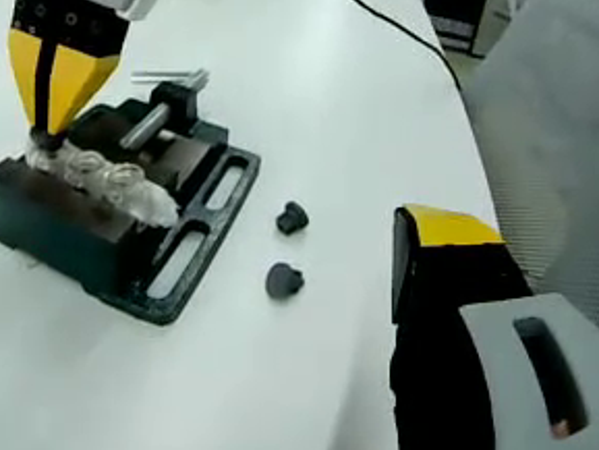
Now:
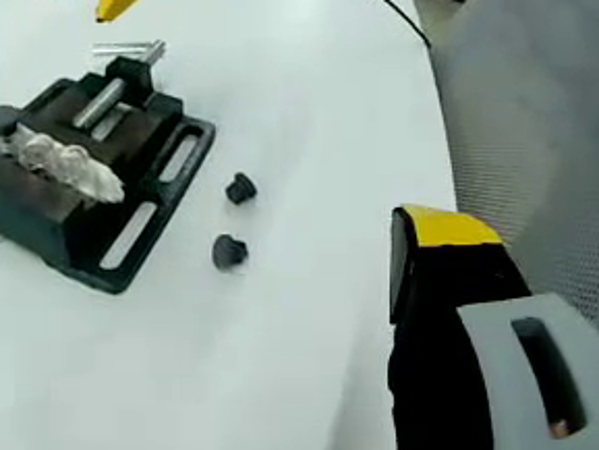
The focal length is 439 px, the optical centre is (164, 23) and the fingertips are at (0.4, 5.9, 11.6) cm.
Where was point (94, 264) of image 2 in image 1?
[140, 293]
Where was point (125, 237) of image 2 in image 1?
[173, 265]
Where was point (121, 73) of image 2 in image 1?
[166, 98]
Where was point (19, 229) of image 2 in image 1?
[58, 252]
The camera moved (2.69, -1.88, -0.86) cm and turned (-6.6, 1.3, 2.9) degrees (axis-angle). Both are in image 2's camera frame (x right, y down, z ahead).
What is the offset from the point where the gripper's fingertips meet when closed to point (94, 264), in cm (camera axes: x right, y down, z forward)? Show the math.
Match in image 1: (140, 293)
Lens distortion: too large to triangulate
Estimated depth ≈ 20.2 cm
Right of the camera ≈ -3.7 cm
Down from the camera ≈ 12.6 cm
Offset = (right, down, depth) − fingertips = (-3.7, 12.6, 20.2) − (0.4, 5.9, 11.6) = (-4.1, 6.7, 8.6) cm
Is that point where the fingertips would close? no
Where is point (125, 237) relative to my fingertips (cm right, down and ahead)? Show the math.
Match in image 1: (173, 265)
Lens distortion: too large to triangulate
Estimated depth ≈ 22.5 cm
Right of the camera ≈ -2.2 cm
Down from the camera ≈ 12.1 cm
Offset = (right, down, depth) − fingertips = (-2.2, 12.1, 22.5) − (0.4, 5.9, 11.6) = (-2.6, 6.2, 10.9) cm
Is that point where the fingertips would close? no
